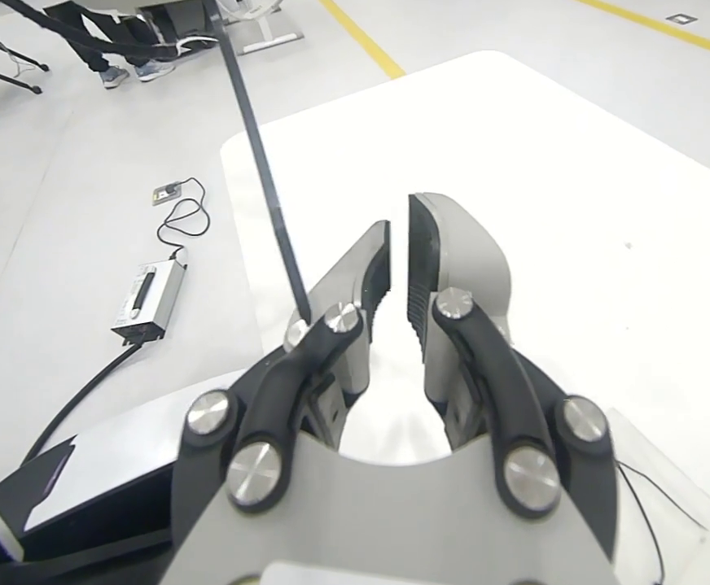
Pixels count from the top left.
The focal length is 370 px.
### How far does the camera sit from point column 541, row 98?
~0.53 metres

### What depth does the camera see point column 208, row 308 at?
~1.33 metres

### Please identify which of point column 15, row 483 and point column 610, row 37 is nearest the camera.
point column 15, row 483

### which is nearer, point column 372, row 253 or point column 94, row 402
point column 372, row 253

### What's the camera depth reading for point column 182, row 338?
~1.29 metres

